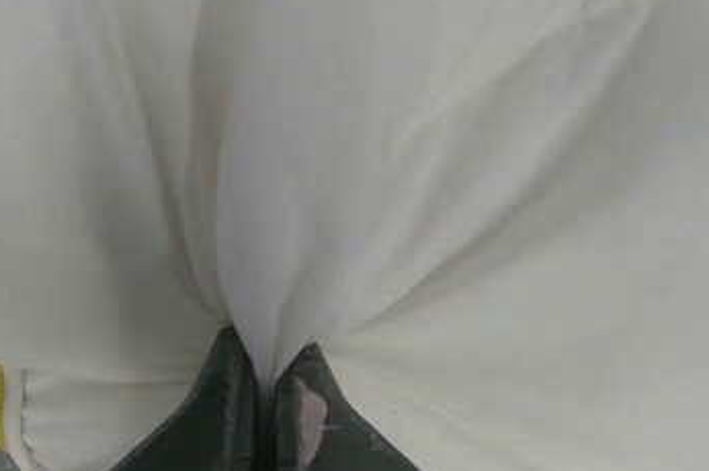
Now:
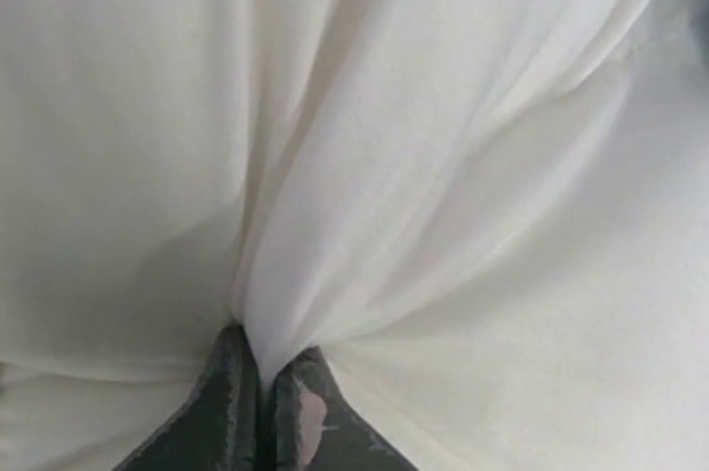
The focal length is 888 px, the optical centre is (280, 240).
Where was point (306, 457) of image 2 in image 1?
on the gripper
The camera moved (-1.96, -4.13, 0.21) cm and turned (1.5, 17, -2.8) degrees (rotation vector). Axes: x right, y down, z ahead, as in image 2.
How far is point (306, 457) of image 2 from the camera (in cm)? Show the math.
Same point in image 1: it moves with the camera, so can't triangulate
Estimated depth ≈ 9.1 cm
